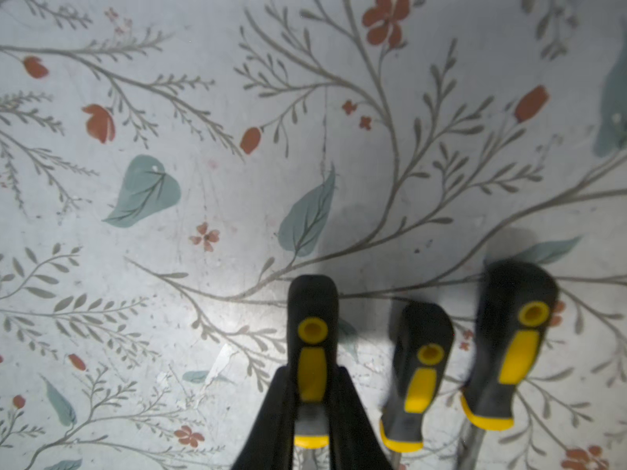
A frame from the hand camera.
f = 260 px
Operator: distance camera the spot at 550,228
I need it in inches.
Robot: About 3.4 in
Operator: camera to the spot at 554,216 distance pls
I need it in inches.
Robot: About 3.4 in
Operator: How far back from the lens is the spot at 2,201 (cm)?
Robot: About 10.3 cm
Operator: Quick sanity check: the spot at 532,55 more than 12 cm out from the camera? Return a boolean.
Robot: False
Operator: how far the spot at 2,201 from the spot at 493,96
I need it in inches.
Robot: About 7.0 in
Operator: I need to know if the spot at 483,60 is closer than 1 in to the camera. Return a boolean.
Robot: False
